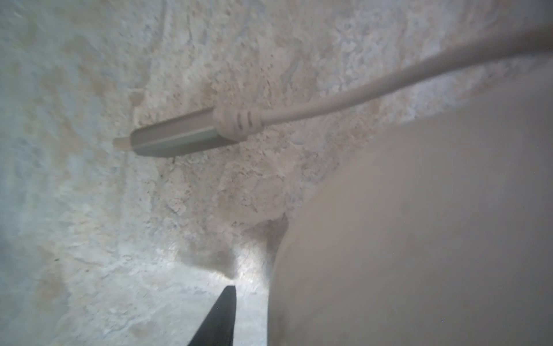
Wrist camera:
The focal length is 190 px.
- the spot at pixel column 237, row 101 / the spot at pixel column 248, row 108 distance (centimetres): 0.5
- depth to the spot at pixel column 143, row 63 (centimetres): 7.5
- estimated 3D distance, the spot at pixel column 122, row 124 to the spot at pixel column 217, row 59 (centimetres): 4.6
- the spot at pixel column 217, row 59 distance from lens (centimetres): 7.7
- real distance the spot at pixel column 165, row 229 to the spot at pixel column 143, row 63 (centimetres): 6.7
